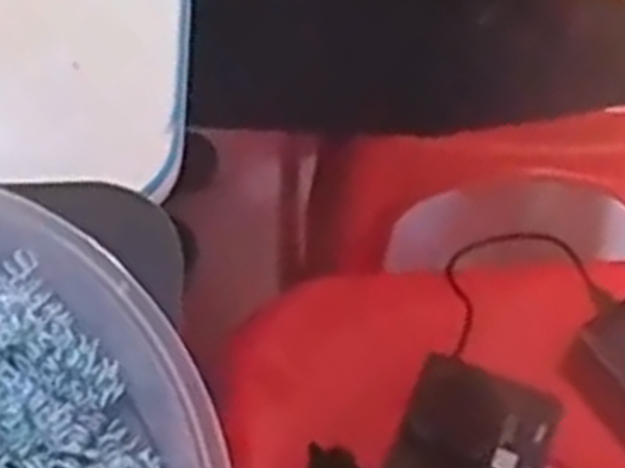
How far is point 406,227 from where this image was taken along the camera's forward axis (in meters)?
1.147

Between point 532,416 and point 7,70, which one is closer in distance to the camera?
point 7,70

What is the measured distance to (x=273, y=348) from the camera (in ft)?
2.094

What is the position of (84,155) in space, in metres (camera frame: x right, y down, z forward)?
(-0.099, -0.034, 0.506)

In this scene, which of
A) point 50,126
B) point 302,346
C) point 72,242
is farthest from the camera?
point 302,346

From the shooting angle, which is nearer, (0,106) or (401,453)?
(0,106)

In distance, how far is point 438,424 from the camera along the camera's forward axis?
0.581m

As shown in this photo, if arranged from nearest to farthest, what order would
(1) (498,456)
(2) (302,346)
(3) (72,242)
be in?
(3) (72,242) → (1) (498,456) → (2) (302,346)

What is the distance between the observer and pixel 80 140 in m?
0.510

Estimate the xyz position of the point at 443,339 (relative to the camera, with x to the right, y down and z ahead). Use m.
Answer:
(0.070, 0.057, 0.637)

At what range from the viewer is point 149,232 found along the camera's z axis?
1.200 feet

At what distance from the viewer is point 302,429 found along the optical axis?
2.058 feet

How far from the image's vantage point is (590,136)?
800mm

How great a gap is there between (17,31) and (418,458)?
280mm

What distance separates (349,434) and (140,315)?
13.19 inches

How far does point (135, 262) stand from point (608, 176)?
0.536 m

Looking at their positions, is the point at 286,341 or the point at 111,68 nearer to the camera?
the point at 111,68

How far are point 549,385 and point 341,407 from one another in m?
0.117

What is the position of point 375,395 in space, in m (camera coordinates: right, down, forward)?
(0.033, 0.086, 0.630)

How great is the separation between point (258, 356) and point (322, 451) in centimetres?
6.9

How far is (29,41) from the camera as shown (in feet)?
1.759

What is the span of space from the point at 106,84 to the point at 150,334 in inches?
9.56

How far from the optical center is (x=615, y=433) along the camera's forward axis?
24.94 inches
